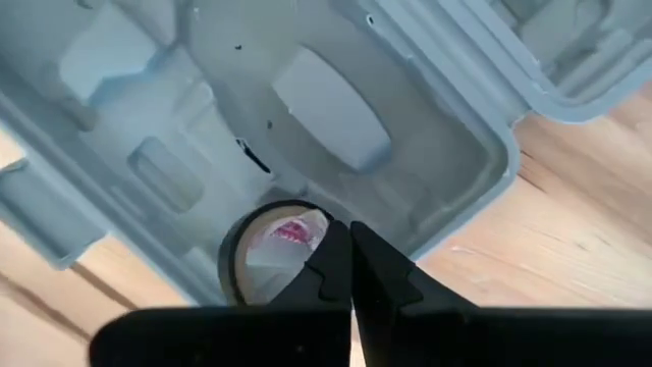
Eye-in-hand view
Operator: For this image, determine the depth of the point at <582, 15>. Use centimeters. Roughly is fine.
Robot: Roughly 11 cm.
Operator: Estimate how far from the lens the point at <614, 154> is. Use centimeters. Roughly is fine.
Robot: The camera is 12 cm from the point at <614, 154>.
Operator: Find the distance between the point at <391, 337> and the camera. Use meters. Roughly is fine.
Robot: Maybe 0.07 m.
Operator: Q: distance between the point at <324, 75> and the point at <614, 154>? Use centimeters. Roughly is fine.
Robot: Straight line: 11 cm.
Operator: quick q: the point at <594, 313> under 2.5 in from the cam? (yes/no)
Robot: Yes.
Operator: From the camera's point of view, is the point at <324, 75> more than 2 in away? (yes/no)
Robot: Yes.
